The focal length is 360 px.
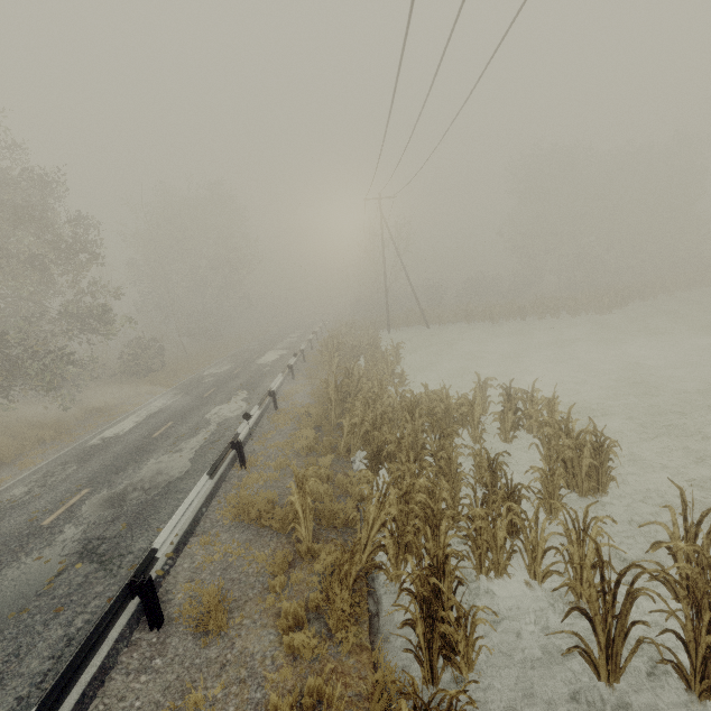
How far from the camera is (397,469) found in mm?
9341

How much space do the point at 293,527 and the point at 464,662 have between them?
160 inches

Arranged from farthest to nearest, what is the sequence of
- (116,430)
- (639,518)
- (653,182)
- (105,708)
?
(653,182) → (116,430) → (639,518) → (105,708)

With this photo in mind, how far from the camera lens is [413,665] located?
4872 millimetres

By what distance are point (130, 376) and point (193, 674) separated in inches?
1048

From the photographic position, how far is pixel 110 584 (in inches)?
253

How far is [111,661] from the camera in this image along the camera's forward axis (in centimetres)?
510

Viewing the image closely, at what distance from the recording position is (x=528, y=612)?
542 cm

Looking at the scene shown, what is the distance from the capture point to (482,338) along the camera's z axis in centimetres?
2675

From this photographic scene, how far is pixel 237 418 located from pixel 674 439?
14243 mm

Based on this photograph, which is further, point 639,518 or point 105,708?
point 639,518

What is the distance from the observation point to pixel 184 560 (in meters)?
7.00

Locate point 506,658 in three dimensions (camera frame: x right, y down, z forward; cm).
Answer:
(202, 407, 481)

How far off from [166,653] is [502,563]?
520cm

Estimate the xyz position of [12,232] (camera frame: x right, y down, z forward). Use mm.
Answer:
(-15595, -5578, 16356)

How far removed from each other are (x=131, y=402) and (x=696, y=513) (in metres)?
24.1

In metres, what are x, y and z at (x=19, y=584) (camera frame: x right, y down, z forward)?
(-6.21, 4.24, 6.66)

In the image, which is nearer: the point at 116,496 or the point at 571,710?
the point at 571,710

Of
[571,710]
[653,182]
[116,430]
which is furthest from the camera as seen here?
[653,182]

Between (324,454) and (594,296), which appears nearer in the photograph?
(324,454)
